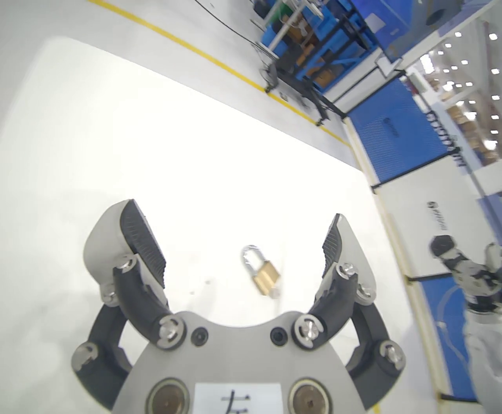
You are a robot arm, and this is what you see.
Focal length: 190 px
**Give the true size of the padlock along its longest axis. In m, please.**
0.095 meters

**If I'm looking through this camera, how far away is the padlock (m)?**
0.299 meters

